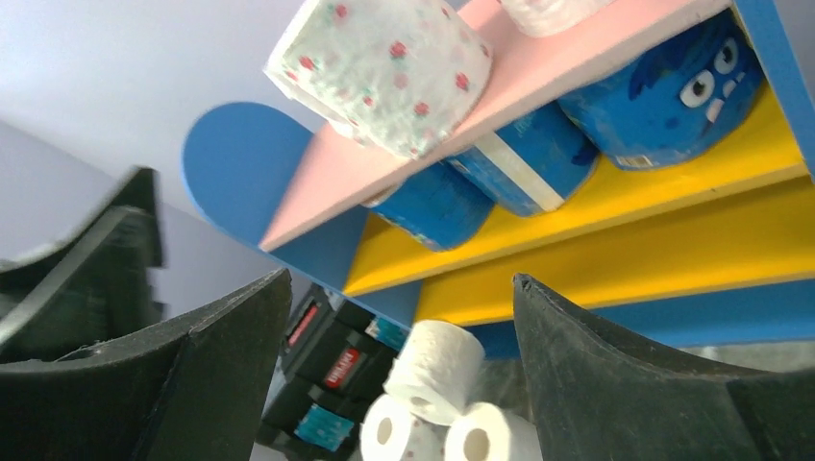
What's the 3D distance the yellow board near [753, 160] to the white roll near [436, 364] in centimetres? Return JSON.
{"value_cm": 40.5}
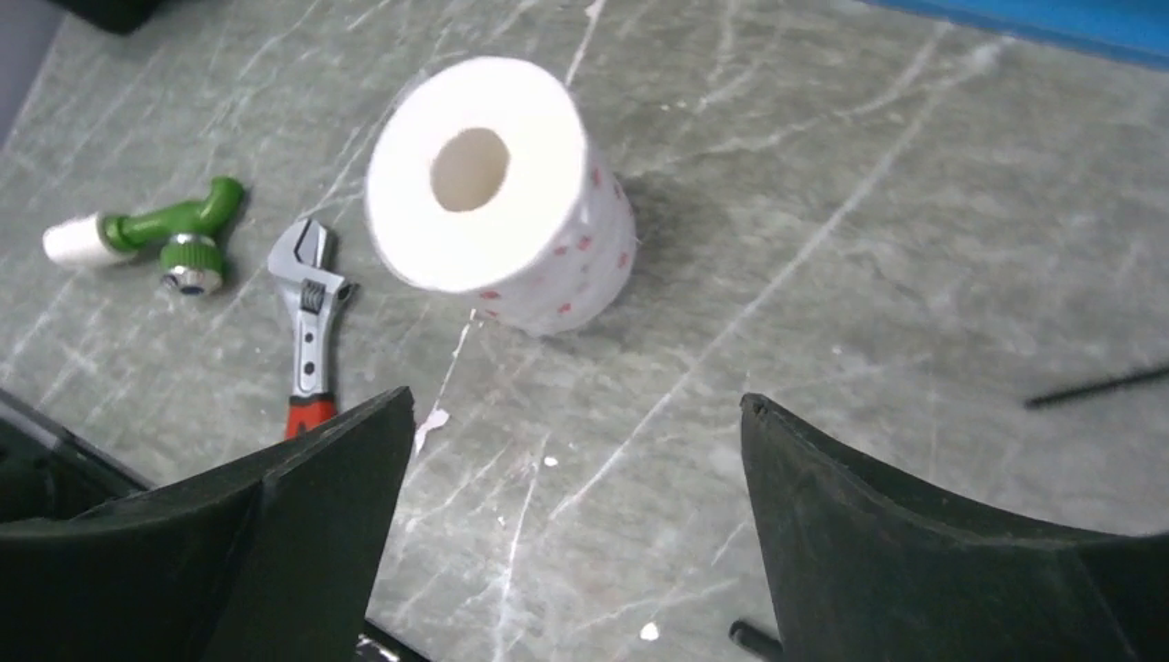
What's the 3D distance the plain roll near [496, 206] to the adjustable wrench near [314, 290] in centimetres? Return JSON.
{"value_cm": 20.6}
